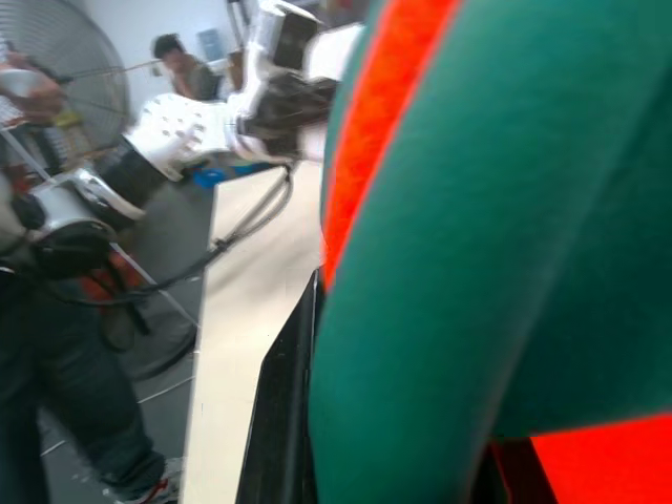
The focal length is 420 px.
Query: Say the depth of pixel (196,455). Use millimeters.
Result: approximately 265 millimeters
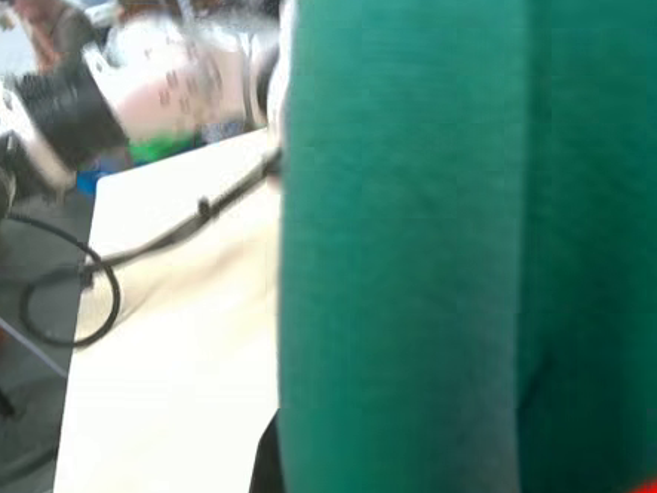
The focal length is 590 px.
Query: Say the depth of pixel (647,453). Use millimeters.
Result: approximately 58 millimeters
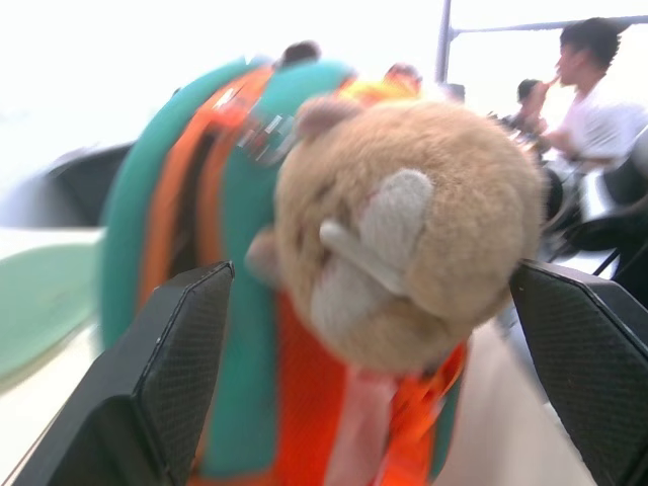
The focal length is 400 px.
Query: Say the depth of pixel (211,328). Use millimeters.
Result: approximately 84 millimeters
